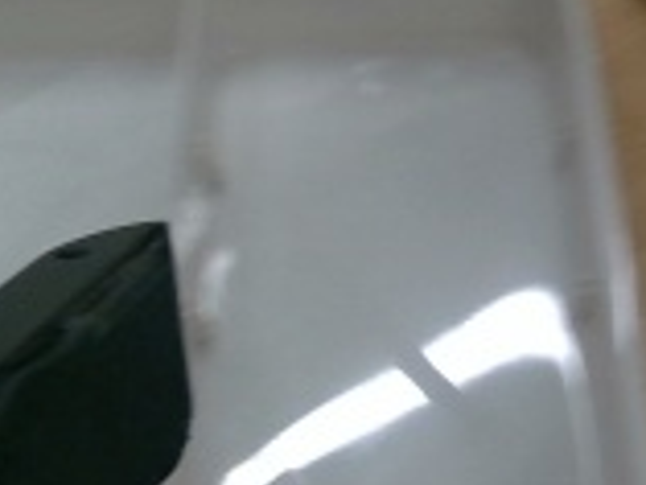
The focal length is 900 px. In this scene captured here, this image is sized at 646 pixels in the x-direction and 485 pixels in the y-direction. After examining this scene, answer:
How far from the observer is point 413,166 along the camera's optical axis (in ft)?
0.684

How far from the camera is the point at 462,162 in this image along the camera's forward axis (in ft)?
0.679

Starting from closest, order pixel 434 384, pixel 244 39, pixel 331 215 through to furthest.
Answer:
1. pixel 434 384
2. pixel 331 215
3. pixel 244 39

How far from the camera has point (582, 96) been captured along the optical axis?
20.2 centimetres

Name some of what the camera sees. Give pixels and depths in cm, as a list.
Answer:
- tray (261, 297): 19.8 cm

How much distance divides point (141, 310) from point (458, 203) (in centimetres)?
12.4

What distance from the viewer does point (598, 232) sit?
7.47 inches

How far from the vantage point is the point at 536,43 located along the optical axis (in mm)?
220

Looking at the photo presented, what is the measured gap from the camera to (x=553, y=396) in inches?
6.99

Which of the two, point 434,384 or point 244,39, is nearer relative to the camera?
point 434,384

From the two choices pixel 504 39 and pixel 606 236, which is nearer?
pixel 606 236

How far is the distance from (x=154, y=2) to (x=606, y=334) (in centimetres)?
13.3

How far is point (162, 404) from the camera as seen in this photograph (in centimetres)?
9.2

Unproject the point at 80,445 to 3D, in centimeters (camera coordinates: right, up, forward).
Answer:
(-2.0, -1.7, 7.9)

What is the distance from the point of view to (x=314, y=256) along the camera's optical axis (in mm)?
201

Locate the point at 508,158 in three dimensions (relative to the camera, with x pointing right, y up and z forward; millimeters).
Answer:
(43, 20, 206)

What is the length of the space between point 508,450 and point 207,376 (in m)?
0.064
